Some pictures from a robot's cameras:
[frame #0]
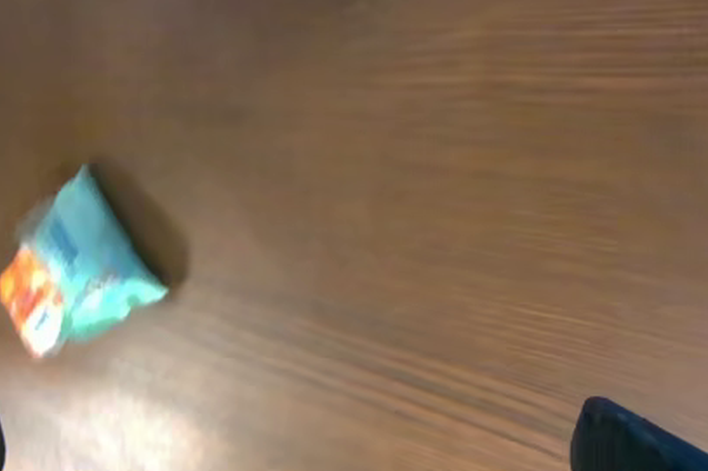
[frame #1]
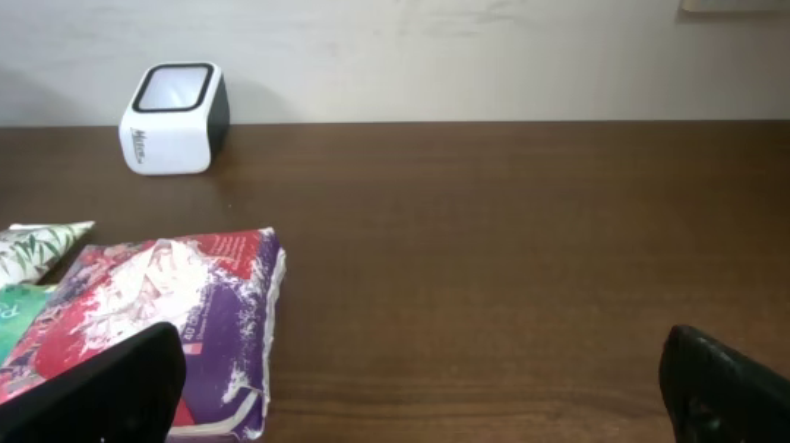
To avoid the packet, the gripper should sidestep right.
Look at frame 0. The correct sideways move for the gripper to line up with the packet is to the left.
